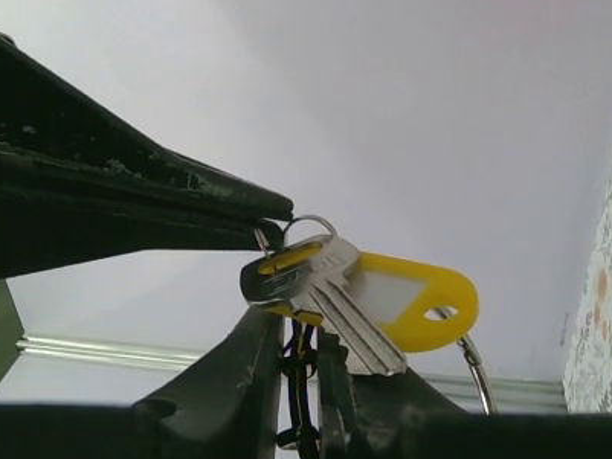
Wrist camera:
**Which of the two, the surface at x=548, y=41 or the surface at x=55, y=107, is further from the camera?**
The surface at x=548, y=41

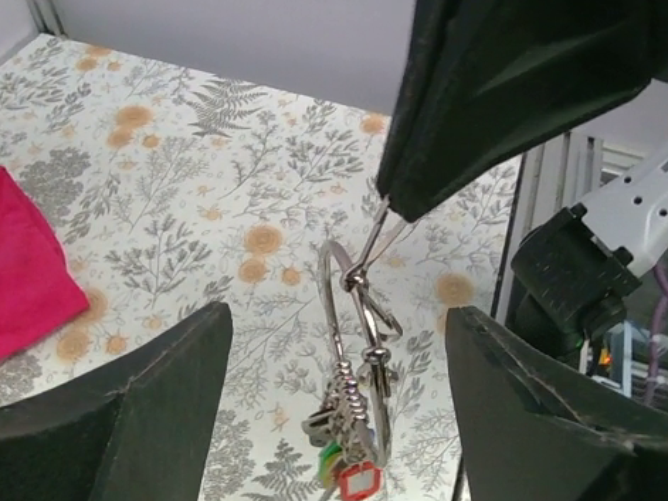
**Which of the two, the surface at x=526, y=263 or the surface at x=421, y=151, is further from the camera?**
The surface at x=526, y=263

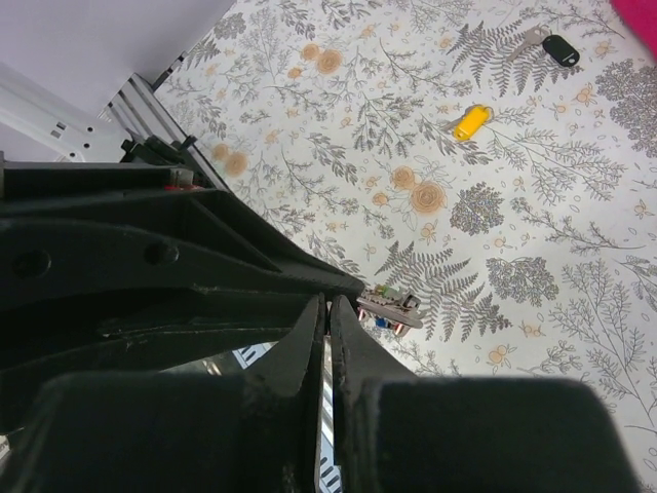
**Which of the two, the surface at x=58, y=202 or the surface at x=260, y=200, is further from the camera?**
The surface at x=260, y=200

